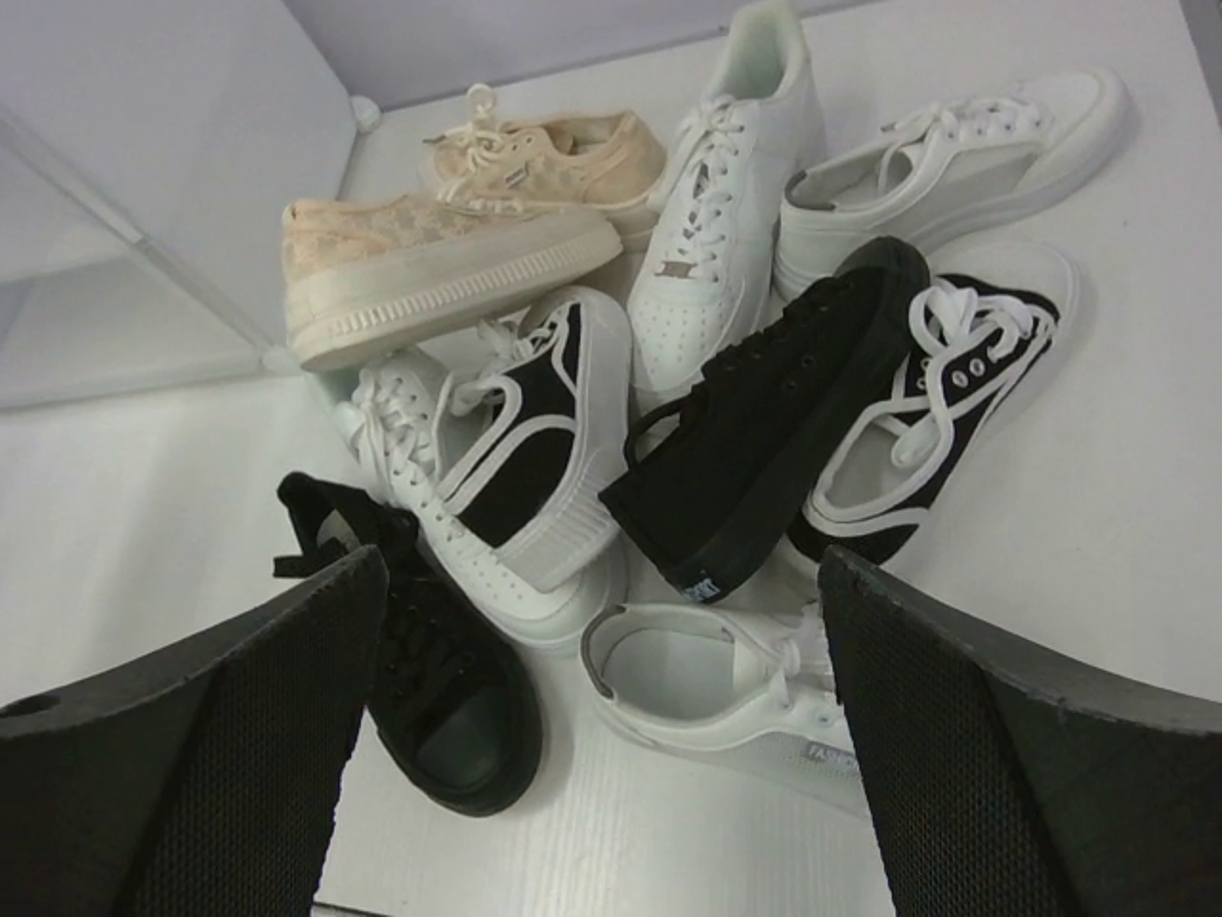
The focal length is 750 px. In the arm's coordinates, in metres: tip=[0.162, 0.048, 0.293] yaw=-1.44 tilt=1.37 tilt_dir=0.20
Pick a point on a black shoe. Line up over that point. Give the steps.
Black shoe: pixel (451, 705)
Where the gripper would land: (761, 724)
Error right in the image: about -0.170 m
Error up in the image: about 0.022 m
Image right, in the arm's axes = (cos(yaw), sin(yaw)) = (cos(-1.44), sin(-1.44)) = (0.130, -0.991)
Image up, in the arm's axes = (-sin(yaw), cos(yaw)) = (0.991, 0.130)
Move = error right * image right + error up * image up = -0.170 * (0.130, -0.991) + 0.022 * (0.991, 0.130) = (0.000, 0.171) m
Target = tip + move = (0.162, 0.048) + (0.000, 0.171) = (0.162, 0.219) m
Length of the move = sqrt(0.000^2 + 0.171^2) = 0.171 m
Lined up before the move (within 0.02 m)? 0.171 >= 0.02, so no
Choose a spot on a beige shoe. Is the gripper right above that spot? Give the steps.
Beige shoe: pixel (392, 276)
Where the gripper would land: (761, 724)
Error right in the image: about -0.162 m
Error up in the image: about 0.228 m
Image right, in the arm's axes = (cos(yaw), sin(yaw)) = (cos(-1.44), sin(-1.44)) = (0.130, -0.991)
Image up, in the arm's axes = (-sin(yaw), cos(yaw)) = (0.991, 0.130)
Move = error right * image right + error up * image up = -0.162 * (0.130, -0.991) + 0.228 * (0.991, 0.130) = (0.205, 0.190) m
Target = tip + move = (0.162, 0.048) + (0.205, 0.190) = (0.367, 0.238) m
Length of the move = sqrt(0.205^2 + 0.190^2) = 0.280 m
Lined up (within 0.02 m)? 0.280 >= 0.02, so no
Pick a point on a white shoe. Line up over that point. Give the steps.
White shoe: pixel (965, 167)
Where the gripper would land: (761, 724)
Error right in the image: about 0.151 m
Error up in the image: about 0.304 m
Image right, in the arm's axes = (cos(yaw), sin(yaw)) = (cos(-1.44), sin(-1.44)) = (0.130, -0.991)
Image up, in the arm's axes = (-sin(yaw), cos(yaw)) = (0.991, 0.130)
Move = error right * image right + error up * image up = 0.151 * (0.130, -0.991) + 0.304 * (0.991, 0.130) = (0.321, -0.110) m
Target = tip + move = (0.162, 0.048) + (0.321, -0.110) = (0.483, -0.062) m
Length of the move = sqrt(0.321^2 + (-0.110)^2) = 0.339 m
Lined up before the move (within 0.02 m)? 0.339 >= 0.02, so no
